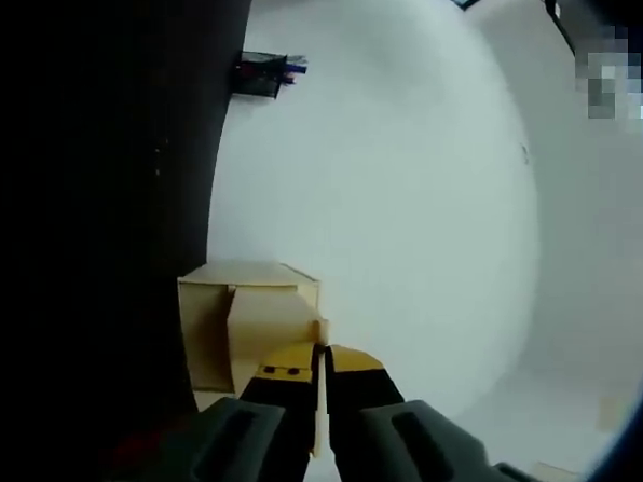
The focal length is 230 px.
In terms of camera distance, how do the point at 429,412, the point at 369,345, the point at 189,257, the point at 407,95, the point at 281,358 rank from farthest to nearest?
the point at 407,95 > the point at 369,345 > the point at 189,257 > the point at 281,358 > the point at 429,412

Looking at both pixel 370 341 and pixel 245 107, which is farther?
pixel 370 341

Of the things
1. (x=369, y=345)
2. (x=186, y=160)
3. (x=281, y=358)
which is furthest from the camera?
(x=369, y=345)

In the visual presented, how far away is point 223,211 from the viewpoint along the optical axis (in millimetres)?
349

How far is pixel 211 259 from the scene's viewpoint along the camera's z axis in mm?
340

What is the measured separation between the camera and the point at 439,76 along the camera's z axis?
569 millimetres

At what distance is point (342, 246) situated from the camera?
0.416 meters

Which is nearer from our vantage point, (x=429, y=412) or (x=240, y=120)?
(x=429, y=412)

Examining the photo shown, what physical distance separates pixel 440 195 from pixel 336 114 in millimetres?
324

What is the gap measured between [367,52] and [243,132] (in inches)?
17.12

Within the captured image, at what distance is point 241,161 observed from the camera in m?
0.358

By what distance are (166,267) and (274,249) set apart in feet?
0.775

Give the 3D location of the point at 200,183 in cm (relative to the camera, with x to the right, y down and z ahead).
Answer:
(-15.1, -7.1, 25.0)

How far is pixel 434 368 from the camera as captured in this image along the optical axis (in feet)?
1.667

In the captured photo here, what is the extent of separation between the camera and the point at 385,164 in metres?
0.457

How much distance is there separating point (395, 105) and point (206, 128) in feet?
1.505

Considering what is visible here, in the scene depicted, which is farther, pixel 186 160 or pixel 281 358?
pixel 186 160

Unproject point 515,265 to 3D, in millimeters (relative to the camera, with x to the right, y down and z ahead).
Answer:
(815, 104, 700)

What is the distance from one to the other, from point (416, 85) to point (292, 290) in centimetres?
68.0

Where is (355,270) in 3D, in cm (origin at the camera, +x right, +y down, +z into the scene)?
(6.4, 5.5, 42.4)

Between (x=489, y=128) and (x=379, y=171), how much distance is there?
690mm

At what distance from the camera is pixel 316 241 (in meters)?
0.400

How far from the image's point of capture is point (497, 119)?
72.1cm
